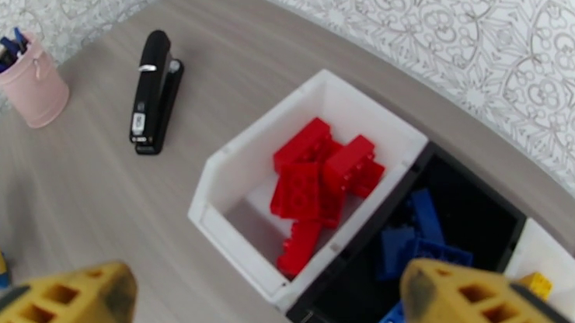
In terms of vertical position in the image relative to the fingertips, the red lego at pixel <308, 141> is further up.
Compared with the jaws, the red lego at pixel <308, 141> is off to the right.
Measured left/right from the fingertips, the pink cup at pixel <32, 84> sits 32.6 centimeters left.
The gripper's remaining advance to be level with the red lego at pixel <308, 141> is 21.1 centimeters.
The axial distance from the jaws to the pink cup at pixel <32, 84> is 27.1 centimeters.
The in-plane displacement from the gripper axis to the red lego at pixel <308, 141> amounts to 3.3 centimeters right and 7.2 centimeters down.
